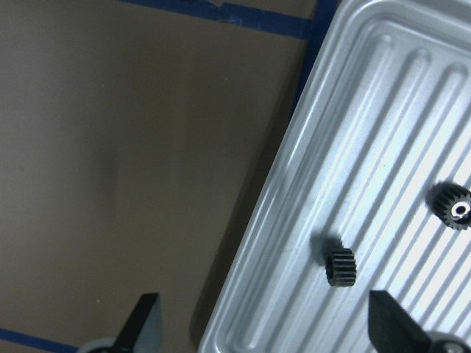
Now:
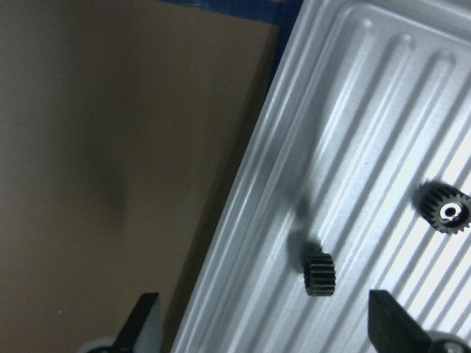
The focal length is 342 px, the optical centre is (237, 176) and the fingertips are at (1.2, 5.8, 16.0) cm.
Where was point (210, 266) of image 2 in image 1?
[241, 259]
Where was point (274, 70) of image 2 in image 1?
[303, 81]
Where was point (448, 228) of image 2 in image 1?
[458, 224]
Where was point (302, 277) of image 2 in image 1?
[324, 269]
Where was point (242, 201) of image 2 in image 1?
[270, 200]
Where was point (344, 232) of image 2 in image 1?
[363, 228]
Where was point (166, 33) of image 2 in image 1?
[202, 46]
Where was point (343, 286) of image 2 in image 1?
[361, 276]
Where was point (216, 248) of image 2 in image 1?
[247, 243]
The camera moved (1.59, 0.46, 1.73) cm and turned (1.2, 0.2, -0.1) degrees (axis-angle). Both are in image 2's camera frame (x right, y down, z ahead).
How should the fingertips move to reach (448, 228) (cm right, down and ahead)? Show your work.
Same point in image 1: (458, 224)
Lens distortion: small
With the camera's turn undone = (458, 224) rotated by (-1.2, -0.2, 0.1) degrees = (457, 232)
Parallax in x = 457 - 448 = 9 px, too small to triangulate
Estimated depth ~ 16.7 cm
Right of the camera = (x - centre x) * depth / focal length = (448 - 237) * 16.7 / 342 = 10.3 cm
Down from the camera = (y - centre y) * depth / focal length = (228 - 176) * 16.7 / 342 = 2.5 cm
From the fingertips = (right, down, depth) - fingertips = (10.3, 2.5, 16.7) - (1.2, 5.8, 16.0) = (9.1, -3.3, 0.7) cm
Would the fingertips close on that exact spot? no
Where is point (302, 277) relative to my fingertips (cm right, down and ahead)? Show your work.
Same point in image 1: (324, 269)
Lens distortion: small
With the camera's turn undone = (324, 269) rotated by (-1.2, -0.2, 0.1) degrees = (323, 277)
Parallax in x = 323 - 302 = 21 px
Pixels from centre = 323 - 237 = 86 px
Depth = (focal length * move right - pixels from centre * move ahead) / parallax = (342 * 1.59 - 86 * 1.73) / 21 = (543.78 - 148.78) / 21 = 395 / 21 = 18.8 cm
Right of the camera = (x - centre x) * depth / focal length = (302 - 237) * 18.8 / 342 = 3.6 cm
Down from the camera = (y - centre y) * depth / focal length = (277 - 176) * 18.8 / 342 = 5.6 cm
From the fingertips = (right, down, depth) - fingertips = (3.6, 5.6, 18.8) - (1.2, 5.8, 16.0) = (2.4, -0.2, 2.8) cm
Would the fingertips close on that exact spot? no
